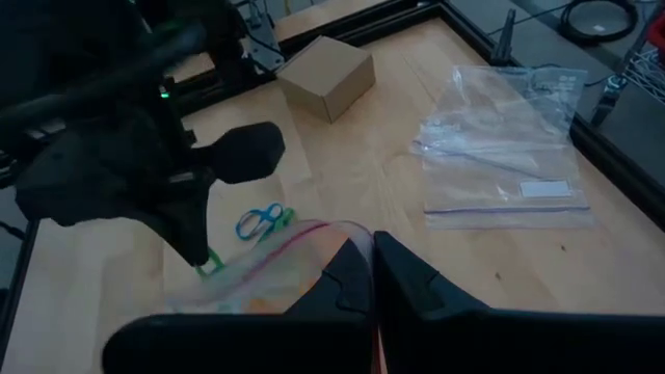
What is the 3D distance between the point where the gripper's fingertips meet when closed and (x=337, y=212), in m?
0.30

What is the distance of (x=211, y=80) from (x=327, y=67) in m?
0.24

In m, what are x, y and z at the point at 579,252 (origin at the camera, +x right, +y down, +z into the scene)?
(0.239, 0.064, 0.328)

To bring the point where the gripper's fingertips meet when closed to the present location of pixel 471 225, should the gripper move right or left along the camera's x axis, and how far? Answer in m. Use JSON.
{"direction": "right", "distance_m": 0.137}

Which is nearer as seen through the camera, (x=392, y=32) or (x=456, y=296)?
(x=456, y=296)

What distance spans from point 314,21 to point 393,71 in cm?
22.5

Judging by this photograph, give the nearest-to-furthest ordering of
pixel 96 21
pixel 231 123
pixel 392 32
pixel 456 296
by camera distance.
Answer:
pixel 456 296 → pixel 96 21 → pixel 231 123 → pixel 392 32

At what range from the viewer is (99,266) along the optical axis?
0.44 m

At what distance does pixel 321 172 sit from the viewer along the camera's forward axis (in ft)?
1.48

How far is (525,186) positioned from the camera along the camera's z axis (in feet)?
1.24

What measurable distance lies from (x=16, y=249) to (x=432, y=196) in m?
0.60

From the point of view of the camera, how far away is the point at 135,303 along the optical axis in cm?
40.0

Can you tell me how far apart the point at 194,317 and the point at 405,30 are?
635 mm

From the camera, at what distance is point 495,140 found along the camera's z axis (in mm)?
416

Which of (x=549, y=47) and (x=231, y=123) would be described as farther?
(x=549, y=47)

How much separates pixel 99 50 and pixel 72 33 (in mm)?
18

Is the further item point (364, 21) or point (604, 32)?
point (604, 32)

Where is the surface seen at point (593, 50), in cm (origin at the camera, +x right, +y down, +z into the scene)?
(112.9, -60.3, 145.7)

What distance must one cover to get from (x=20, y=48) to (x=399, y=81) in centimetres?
45.4

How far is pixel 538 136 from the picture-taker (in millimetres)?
401

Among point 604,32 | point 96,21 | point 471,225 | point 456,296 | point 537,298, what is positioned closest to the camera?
point 456,296

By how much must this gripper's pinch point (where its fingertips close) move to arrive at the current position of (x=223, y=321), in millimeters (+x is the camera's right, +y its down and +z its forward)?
(-22, -4, -73)

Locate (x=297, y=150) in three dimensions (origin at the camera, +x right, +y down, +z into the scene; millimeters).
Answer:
(-54, -54, 482)

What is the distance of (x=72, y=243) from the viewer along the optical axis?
0.48 metres

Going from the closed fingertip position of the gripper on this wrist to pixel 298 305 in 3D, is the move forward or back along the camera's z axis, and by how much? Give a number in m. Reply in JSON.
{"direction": "back", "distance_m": 0.047}

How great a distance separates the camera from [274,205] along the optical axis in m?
0.44

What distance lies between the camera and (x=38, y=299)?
434 millimetres
